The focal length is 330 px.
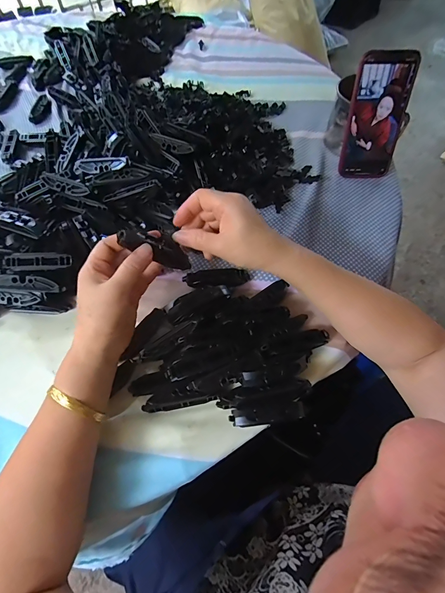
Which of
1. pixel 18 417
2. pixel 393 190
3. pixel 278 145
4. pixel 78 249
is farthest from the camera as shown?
pixel 278 145

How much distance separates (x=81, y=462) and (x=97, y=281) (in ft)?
0.509

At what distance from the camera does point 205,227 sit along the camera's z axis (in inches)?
13.84

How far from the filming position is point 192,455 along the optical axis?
31.8cm

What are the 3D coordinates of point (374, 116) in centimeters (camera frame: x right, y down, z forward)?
(21.7, -25.7, 46.6)

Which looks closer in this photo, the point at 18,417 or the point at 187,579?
the point at 18,417

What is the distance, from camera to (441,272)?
139.5cm

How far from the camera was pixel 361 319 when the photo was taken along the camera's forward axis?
34.3 centimetres

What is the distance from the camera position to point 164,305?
1.279ft

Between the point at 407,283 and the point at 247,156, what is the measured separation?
117.4 cm

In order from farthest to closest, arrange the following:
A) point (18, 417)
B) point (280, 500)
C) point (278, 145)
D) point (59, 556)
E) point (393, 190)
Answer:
point (278, 145)
point (393, 190)
point (280, 500)
point (18, 417)
point (59, 556)

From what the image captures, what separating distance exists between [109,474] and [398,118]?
22.72 inches

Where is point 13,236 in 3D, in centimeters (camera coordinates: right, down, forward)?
(-26.4, -7.6, 41.3)

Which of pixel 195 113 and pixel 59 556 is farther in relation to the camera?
pixel 195 113

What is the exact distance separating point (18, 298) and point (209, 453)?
0.273 meters

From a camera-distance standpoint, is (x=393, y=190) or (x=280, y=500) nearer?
(x=280, y=500)

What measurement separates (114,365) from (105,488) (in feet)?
0.377

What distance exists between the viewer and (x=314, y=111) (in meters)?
0.597

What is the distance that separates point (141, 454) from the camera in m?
0.318

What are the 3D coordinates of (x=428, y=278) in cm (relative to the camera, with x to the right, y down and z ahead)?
(87.3, -7.8, 138.3)

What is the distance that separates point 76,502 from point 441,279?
5.064 feet

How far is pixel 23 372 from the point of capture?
1.176ft

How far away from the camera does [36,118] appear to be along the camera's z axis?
60.8 cm
